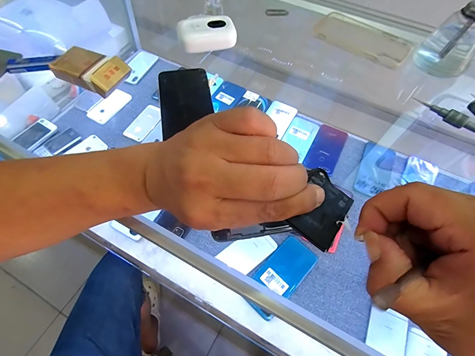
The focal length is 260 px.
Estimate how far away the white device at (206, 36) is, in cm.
40.2
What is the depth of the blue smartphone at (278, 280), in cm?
51.2
